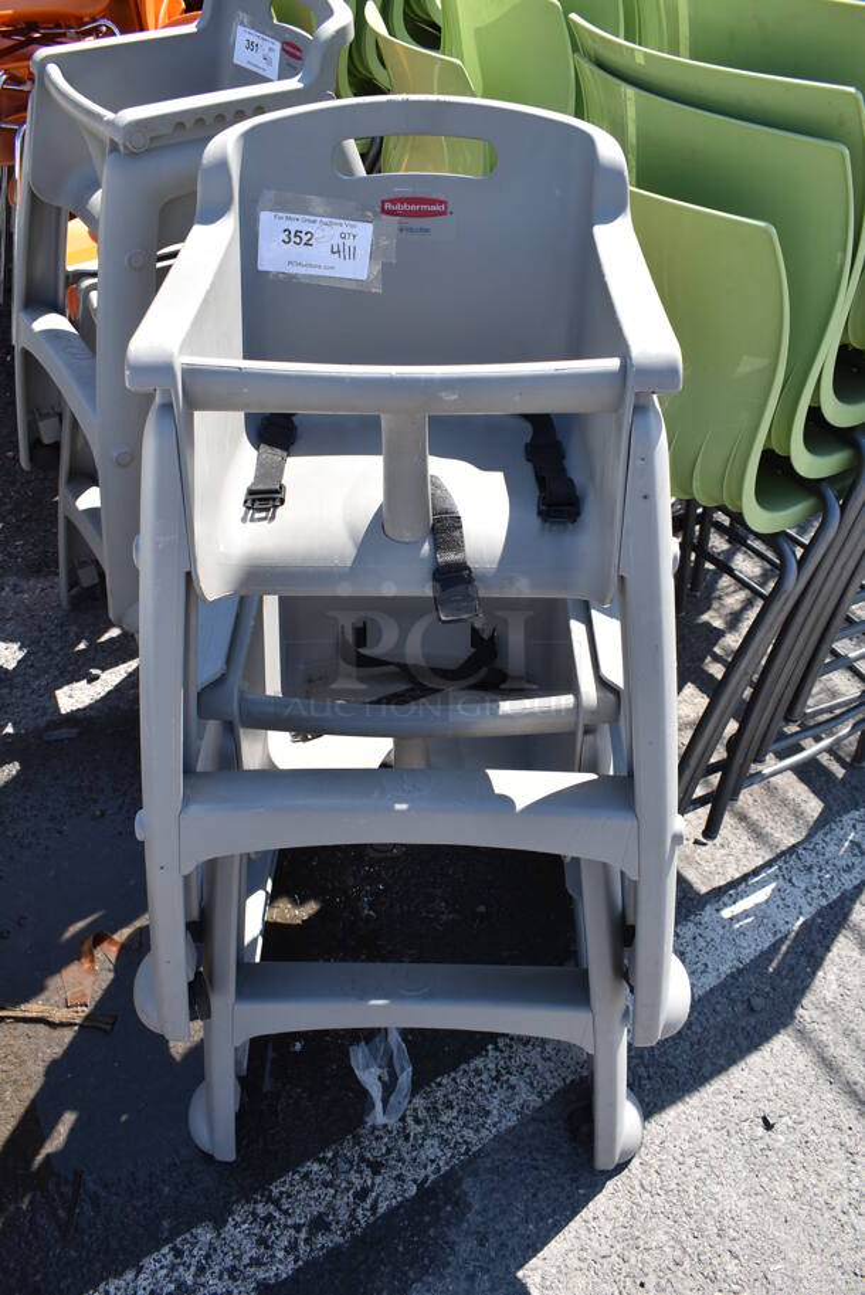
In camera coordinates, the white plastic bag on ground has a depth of 1.8 m.
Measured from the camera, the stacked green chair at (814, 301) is 1.7 m away.
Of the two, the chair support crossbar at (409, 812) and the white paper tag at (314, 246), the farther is the white paper tag.
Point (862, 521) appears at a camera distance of 1.8 m.
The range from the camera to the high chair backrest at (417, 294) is 1.8 m.
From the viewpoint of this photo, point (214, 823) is 1.5 m away.
